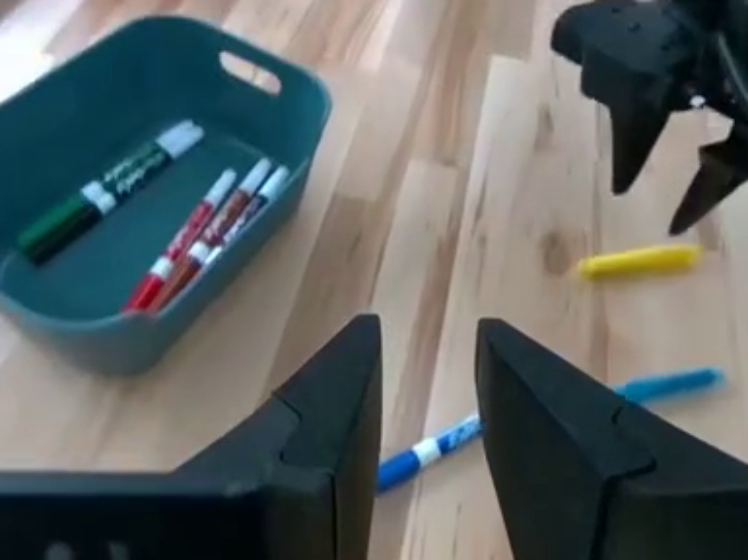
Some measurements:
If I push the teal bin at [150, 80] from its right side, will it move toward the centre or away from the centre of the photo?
Away from the centre.

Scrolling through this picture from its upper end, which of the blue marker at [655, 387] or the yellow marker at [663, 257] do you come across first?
The yellow marker.

